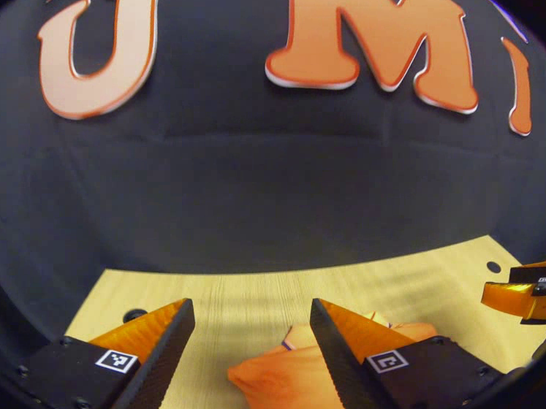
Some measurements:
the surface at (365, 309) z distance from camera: 12.6 in
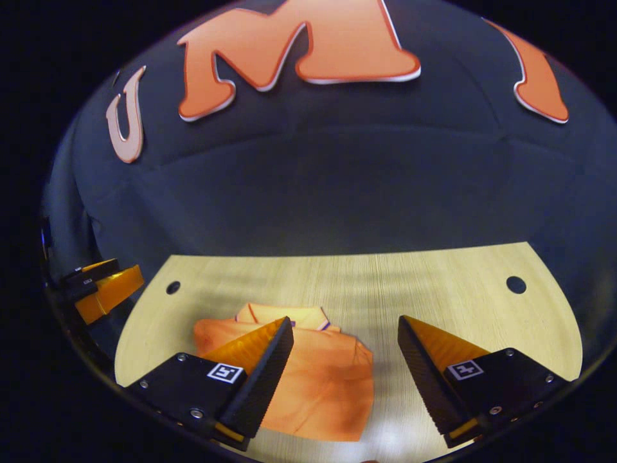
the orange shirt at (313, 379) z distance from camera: 8.5 in
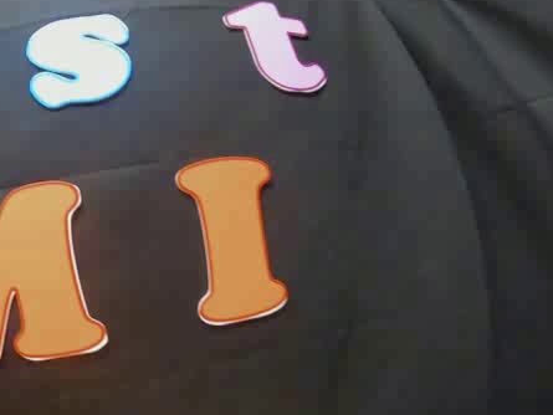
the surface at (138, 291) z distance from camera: 22.1 in
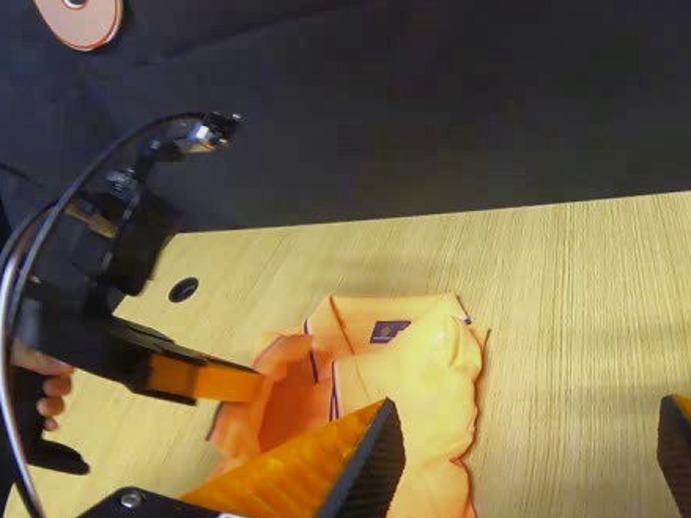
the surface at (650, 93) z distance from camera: 14.2 in
